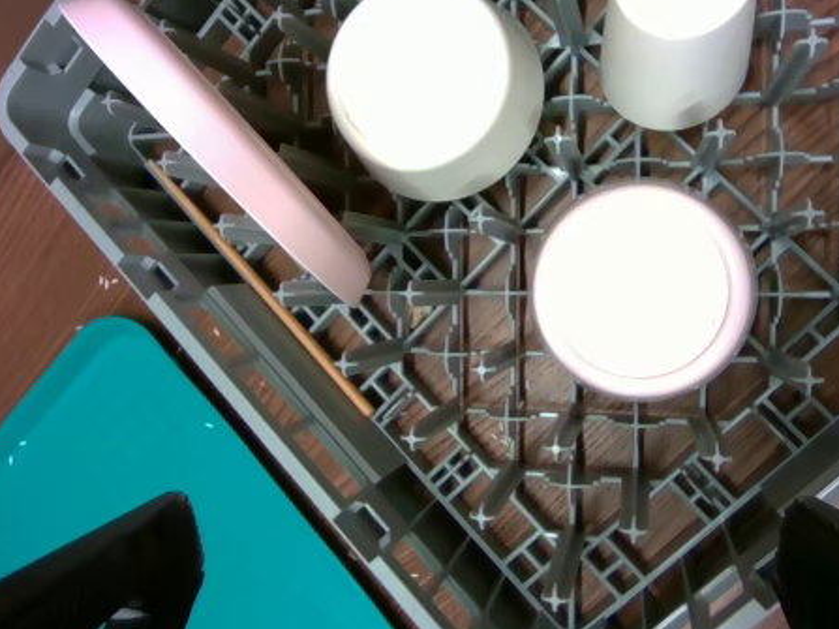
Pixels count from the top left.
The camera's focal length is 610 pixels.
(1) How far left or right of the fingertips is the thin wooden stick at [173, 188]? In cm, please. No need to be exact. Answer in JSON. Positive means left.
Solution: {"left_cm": 22}
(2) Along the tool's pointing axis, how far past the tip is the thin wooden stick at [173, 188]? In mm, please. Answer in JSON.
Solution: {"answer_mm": 349}
